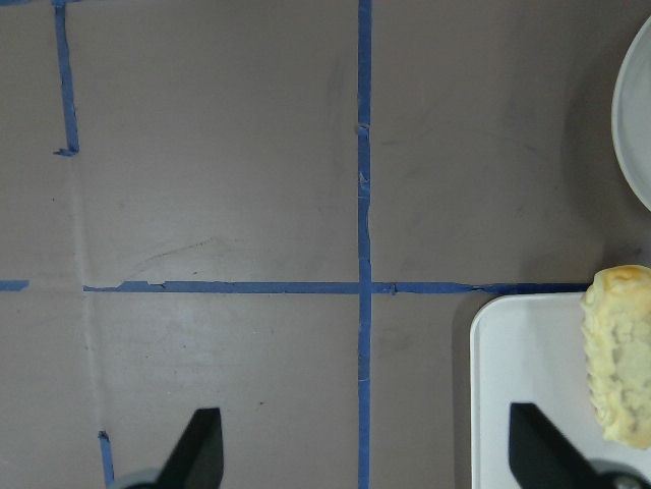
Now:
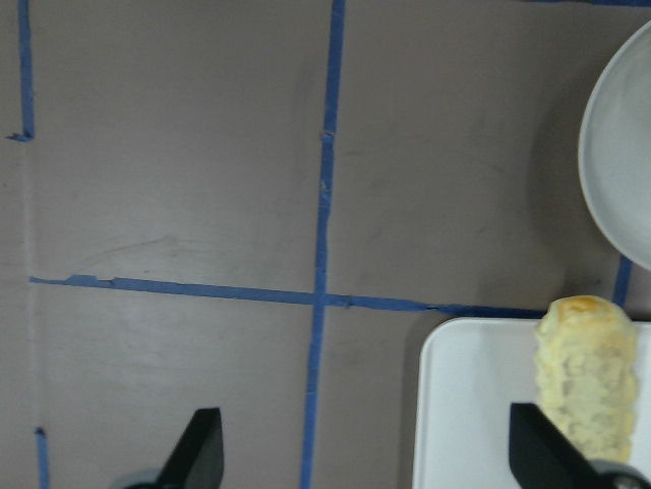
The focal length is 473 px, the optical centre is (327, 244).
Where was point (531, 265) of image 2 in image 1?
[571, 239]
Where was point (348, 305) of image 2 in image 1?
[394, 291]
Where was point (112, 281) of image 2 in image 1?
[163, 285]
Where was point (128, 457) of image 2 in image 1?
hidden
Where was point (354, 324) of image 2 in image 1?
[400, 309]
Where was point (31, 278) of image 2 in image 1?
[84, 288]
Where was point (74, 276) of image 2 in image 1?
[126, 282]
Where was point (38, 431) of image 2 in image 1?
[101, 435]
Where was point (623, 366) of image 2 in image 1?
out of view
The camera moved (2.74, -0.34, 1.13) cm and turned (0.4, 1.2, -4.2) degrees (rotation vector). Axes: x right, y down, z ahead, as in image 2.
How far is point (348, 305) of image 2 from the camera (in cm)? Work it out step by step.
In image 1: (394, 291)
Lens distortion: small
Corrected for the turn = (394, 291) rotated by (-0.4, -1.2, 4.2) degrees = (380, 299)
Disparity in x = 380 - 348 = 32 px
Pixels from centre = 380 - 327 = 53 px
Depth = (focal length * move right - pixels from centre * move ahead) / disparity = (473 * 2.74 - 53 * 1.13) / 32 = (1296.02 - 59.89) / 32 = 1236.13 / 32 = 38.6 cm
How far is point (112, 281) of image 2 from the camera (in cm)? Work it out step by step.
In image 1: (163, 285)
Lens distortion: small
Corrected for the turn = (163, 285) rotated by (-0.4, -1.2, 4.2) degrees = (149, 276)
Disparity in x = 149 - 112 = 37 px
Pixels from centre = 149 - 327 = -178 px
Depth = (focal length * move right - pixels from centre * move ahead) / disparity = (473 * 2.74 - (-178) * 1.13) / 37 = (1296.02 - (-201.14)) / 37 = 1497.16 / 37 = 40.5 cm
